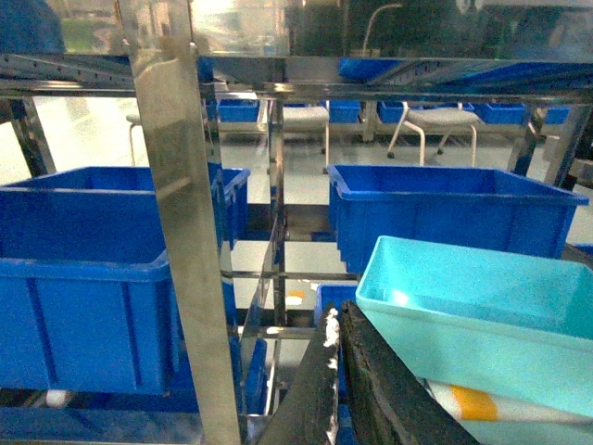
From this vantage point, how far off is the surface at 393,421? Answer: 6.3cm
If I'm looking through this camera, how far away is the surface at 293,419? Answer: 6.2cm
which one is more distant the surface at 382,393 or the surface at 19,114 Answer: the surface at 19,114
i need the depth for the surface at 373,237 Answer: 74.3cm
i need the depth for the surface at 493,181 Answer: 103.7cm
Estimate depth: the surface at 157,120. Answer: 21.6cm
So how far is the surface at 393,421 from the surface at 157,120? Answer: 20.7cm
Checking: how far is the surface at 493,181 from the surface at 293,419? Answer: 112.0cm
